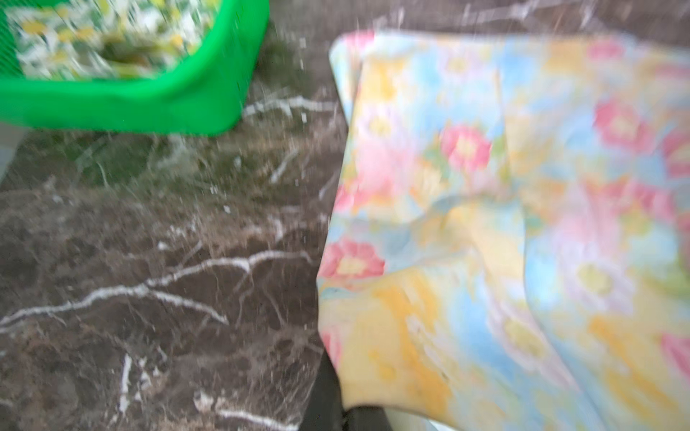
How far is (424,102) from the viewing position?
23.3cm

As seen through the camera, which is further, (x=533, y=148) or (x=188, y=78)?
(x=533, y=148)

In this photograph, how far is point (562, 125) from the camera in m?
0.21

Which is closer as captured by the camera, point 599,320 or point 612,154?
point 599,320

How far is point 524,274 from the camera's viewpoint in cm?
16.9

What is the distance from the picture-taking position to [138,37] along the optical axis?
287 millimetres

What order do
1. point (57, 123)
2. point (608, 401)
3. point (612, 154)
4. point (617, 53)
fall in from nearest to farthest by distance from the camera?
point (608, 401), point (612, 154), point (617, 53), point (57, 123)

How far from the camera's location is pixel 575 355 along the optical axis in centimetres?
15.7

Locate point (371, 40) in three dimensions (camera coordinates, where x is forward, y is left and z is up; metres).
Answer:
(0.267, -0.032, 0.182)

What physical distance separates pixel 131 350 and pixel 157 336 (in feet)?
0.08

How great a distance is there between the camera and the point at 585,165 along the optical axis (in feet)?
0.64

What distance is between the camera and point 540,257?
174 mm

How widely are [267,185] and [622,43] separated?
14.93 inches

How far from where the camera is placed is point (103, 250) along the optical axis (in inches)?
9.43

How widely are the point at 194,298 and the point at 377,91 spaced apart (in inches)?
9.82

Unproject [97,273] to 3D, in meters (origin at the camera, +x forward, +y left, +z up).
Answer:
(0.232, 0.235, -0.052)

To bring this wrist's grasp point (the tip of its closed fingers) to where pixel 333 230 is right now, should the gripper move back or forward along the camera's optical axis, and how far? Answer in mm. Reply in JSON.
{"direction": "forward", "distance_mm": 99}

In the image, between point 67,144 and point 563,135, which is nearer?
point 563,135

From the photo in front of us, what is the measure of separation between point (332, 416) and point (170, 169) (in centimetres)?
28.7

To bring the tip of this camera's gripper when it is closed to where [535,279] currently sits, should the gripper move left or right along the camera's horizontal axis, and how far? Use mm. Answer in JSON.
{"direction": "right", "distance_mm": 136}

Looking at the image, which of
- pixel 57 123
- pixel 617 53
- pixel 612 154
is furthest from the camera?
pixel 57 123

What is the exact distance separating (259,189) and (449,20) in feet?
0.94

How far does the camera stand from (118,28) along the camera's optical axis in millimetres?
295

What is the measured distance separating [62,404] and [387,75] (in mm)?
396

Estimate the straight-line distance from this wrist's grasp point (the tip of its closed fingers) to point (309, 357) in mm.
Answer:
113

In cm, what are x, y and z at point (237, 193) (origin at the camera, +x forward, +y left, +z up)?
(24.3, 10.5, 2.1)

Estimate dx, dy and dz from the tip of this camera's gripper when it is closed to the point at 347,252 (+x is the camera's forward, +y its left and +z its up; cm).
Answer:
(8.9, -0.4, 2.4)
